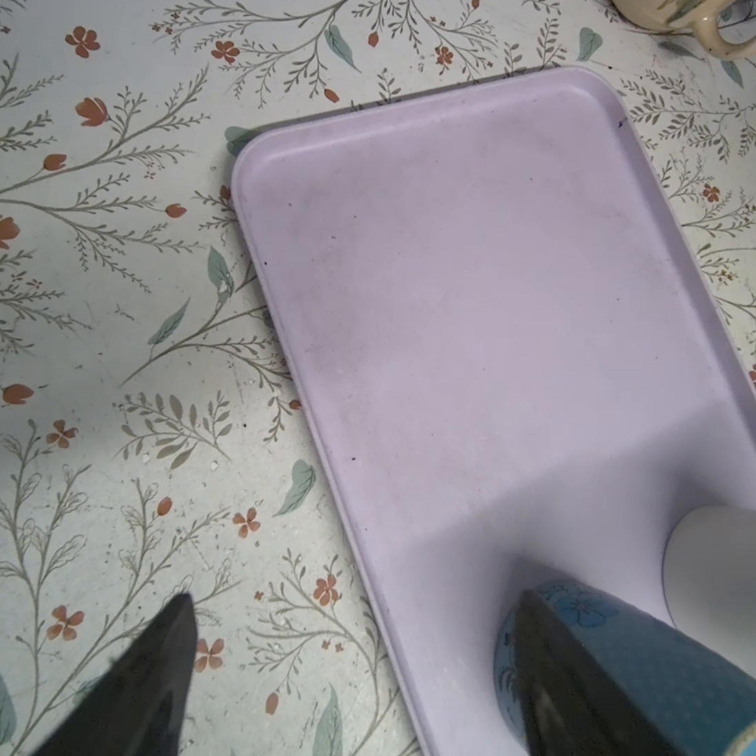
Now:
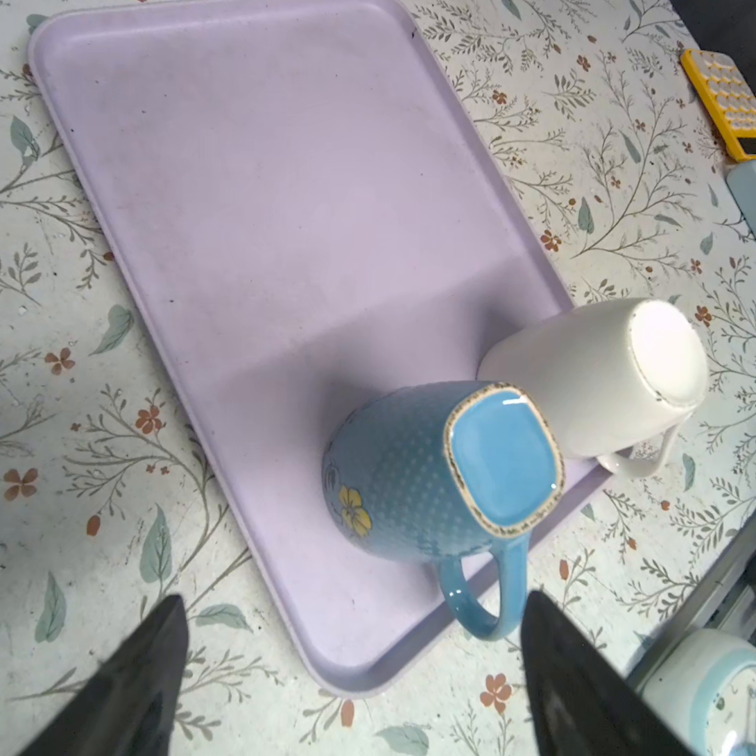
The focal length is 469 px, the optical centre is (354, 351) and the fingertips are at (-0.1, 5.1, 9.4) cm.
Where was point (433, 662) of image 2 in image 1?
out of view
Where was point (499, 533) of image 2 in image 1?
out of view
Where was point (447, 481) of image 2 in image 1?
out of view
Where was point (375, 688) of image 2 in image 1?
out of view
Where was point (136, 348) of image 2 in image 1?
[317, 509]
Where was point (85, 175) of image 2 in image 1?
[277, 314]
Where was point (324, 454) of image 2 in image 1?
[498, 644]
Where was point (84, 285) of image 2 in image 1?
[270, 437]
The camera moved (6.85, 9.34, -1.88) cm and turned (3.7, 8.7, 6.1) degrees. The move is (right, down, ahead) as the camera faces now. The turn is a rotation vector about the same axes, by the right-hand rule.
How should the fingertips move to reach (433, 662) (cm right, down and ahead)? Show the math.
Match in image 1: out of view, so can't triangulate
Depth ~ 25.1 cm
Right of the camera ~ 4.2 cm
Down from the camera ~ 15.6 cm
Offset = (right, down, depth) - fingertips = (4.2, 15.6, 25.1) - (-0.1, 5.1, 9.4) = (4.3, 10.5, 15.7) cm
Is that point where the fingertips would close? no
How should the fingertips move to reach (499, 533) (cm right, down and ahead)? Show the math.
Match in image 1: out of view, so can't triangulate
Depth ~ 16.6 cm
Right of the camera ~ 5.1 cm
Down from the camera ~ 6.0 cm
Offset = (right, down, depth) - fingertips = (5.1, 6.0, 16.6) - (-0.1, 5.1, 9.4) = (5.2, 0.9, 7.2) cm
Is that point where the fingertips would close? no
